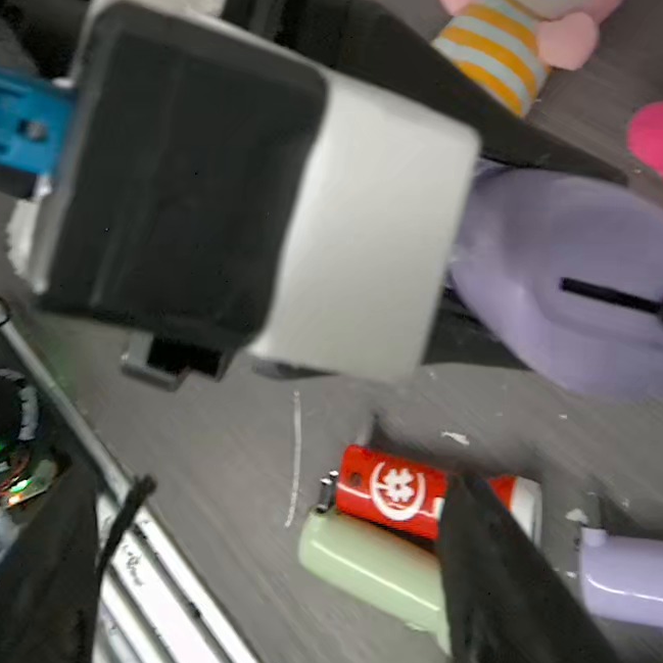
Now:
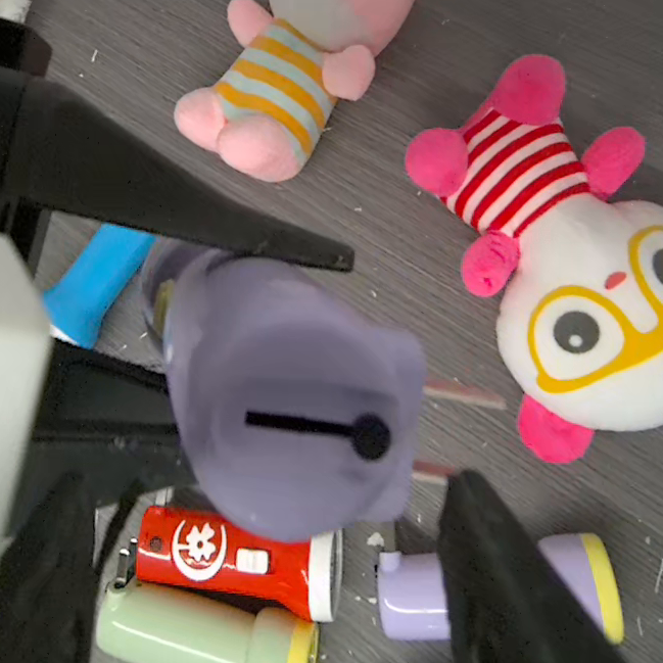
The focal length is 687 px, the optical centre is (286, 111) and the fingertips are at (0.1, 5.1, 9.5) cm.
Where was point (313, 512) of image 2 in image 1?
[626, 375]
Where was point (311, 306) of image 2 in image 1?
[616, 196]
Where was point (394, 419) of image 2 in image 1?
out of view
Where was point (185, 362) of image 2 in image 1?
[494, 239]
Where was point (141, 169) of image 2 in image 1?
[443, 75]
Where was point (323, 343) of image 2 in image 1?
[635, 226]
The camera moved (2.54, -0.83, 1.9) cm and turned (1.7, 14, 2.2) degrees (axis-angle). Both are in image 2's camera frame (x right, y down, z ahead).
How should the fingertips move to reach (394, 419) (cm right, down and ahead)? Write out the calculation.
Same point in image 1: out of view, so can't triangulate
Estimated depth ≈ 10.5 cm
Right of the camera ≈ 1.7 cm
Down from the camera ≈ 4.4 cm
Offset = (right, down, depth) − fingertips = (1.7, 4.4, 10.5) − (0.1, 5.1, 9.5) = (1.6, -0.7, 1.0) cm
If I closed now, would that point be between the fingertips? maybe
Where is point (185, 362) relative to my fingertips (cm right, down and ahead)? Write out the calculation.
Same point in image 1: (494, 239)
Lens distortion: small
Corrected for the turn = (494, 239) rotated by (-1.7, -14, -2.2) degrees = (326, 250)
Shift in x = 326 − 185 = 141 px
Pixels from centre = 326 − 286 = 40 px
Depth = (focal length × move right − pixels from centre × move ahead) / shift = (687 × 2.54 − 40 × 1.9) / 141 = (1744.98 − 76) / 141 = 1668.98 / 141 = 11.8 cm
Right of the camera ≈ -1.7 cm
Down from the camera ≈ 4.0 cm
Offset = (right, down, depth) − fingertips = (-1.7, 4.0, 11.8) − (0.1, 5.1, 9.5) = (-1.8, -1.1, 2.3) cm
If I closed now, would that point be between the fingertips? no
